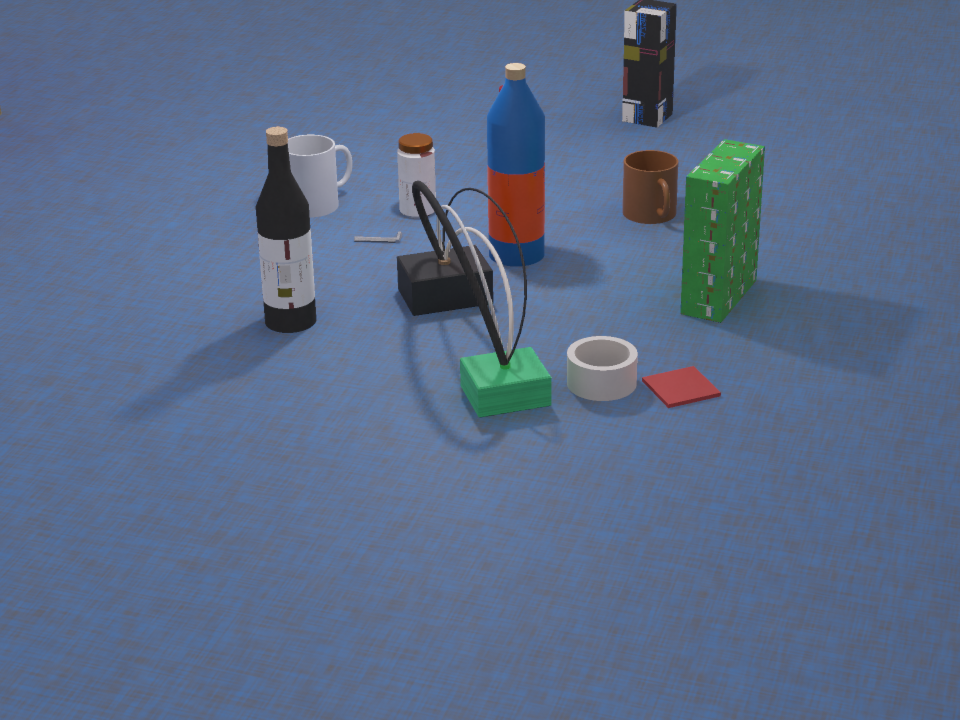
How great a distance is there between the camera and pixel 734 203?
2654 mm

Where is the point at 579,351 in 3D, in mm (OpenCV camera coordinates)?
(138, -12, 2575)

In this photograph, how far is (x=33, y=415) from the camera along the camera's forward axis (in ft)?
8.28

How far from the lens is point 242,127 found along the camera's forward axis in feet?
11.17

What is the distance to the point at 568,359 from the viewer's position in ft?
8.34

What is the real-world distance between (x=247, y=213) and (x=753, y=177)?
866mm

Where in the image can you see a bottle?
(285, 243)

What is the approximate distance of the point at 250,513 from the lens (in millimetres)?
2308

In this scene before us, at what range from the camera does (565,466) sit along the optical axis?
2390 millimetres

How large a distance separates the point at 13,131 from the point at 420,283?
1.07 m

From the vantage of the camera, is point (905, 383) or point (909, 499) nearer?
point (909, 499)

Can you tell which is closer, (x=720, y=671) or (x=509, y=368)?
(x=720, y=671)

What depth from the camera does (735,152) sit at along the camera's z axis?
270.8 cm

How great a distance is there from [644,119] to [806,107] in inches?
12.41

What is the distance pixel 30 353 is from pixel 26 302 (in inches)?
6.46

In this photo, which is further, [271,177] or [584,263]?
[584,263]

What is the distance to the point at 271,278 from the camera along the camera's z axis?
2.68 metres

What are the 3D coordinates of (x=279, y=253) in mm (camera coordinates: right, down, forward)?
(-286, -152, 2652)

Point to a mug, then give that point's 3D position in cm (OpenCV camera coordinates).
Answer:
(650,186), at (27.3, -27.8, 298.6)
